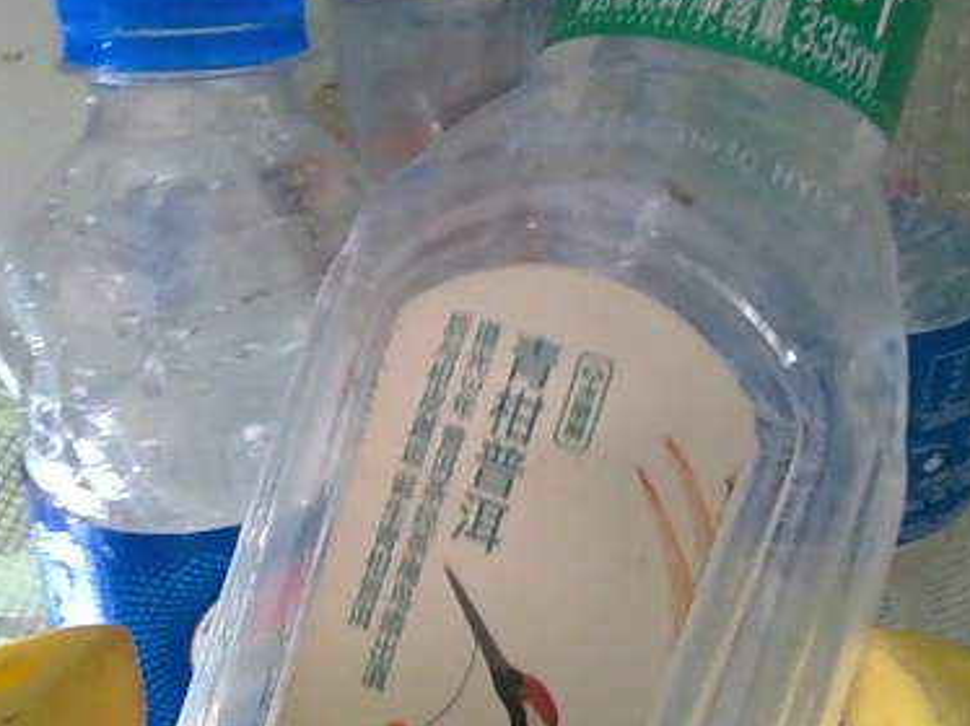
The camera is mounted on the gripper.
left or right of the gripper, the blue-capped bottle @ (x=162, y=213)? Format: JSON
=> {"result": "left"}
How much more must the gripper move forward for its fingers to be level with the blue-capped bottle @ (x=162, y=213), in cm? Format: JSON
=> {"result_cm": 4.6}
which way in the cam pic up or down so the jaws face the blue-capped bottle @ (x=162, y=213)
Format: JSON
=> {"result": "up"}
